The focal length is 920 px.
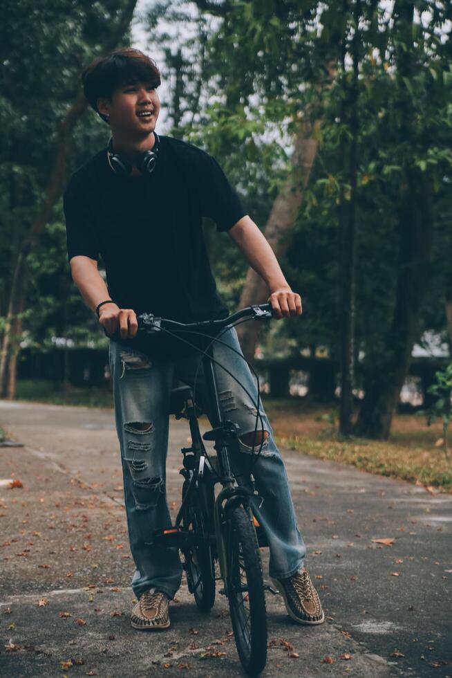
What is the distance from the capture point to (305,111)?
1269 cm

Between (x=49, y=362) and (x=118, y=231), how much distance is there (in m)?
36.1

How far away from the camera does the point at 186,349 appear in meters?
3.70

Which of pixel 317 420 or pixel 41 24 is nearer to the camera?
pixel 317 420

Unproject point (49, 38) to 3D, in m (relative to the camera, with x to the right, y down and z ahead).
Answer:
(-3.84, -6.53, 20.11)

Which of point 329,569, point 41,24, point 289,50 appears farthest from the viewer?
point 41,24

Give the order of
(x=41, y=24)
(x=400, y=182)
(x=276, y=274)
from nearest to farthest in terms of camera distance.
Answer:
(x=276, y=274) → (x=400, y=182) → (x=41, y=24)

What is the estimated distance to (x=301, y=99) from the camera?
11617 mm

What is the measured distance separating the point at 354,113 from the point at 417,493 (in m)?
6.15

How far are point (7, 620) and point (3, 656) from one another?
0.45 meters

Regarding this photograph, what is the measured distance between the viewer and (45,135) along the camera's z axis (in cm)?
2358

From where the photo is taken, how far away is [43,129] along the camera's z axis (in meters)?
23.2

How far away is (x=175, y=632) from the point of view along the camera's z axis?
3.62 meters

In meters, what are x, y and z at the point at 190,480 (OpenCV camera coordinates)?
(-0.14, 0.56, 3.68)

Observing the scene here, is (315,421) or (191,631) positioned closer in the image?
(191,631)

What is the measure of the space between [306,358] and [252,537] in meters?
25.0

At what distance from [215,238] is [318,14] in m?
17.1

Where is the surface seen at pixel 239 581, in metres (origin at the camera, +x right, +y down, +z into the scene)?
(0.05, 0.86, 3.28)

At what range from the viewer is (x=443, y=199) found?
16406 millimetres

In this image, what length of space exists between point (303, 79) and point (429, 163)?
1.91 m

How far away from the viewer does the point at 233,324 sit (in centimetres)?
354

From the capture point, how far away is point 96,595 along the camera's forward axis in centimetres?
415

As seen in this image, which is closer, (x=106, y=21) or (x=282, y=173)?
(x=282, y=173)
